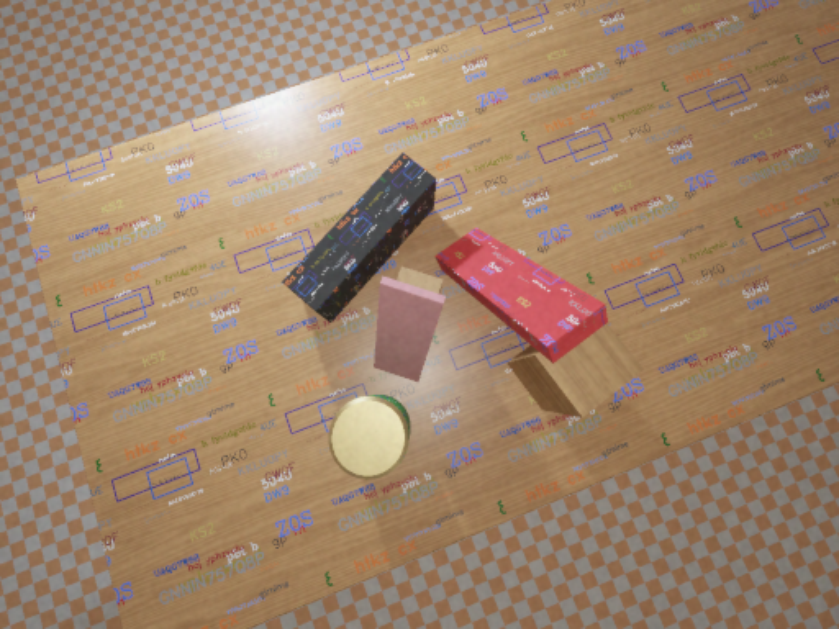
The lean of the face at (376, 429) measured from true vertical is 90°.
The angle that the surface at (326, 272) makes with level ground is 0°.
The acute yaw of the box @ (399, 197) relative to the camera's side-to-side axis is 50°.
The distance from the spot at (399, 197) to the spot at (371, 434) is 24.8 centimeters.
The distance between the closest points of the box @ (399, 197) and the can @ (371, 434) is 9.9 centimeters.
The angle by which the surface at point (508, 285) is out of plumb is 48°.
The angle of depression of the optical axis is 80°.
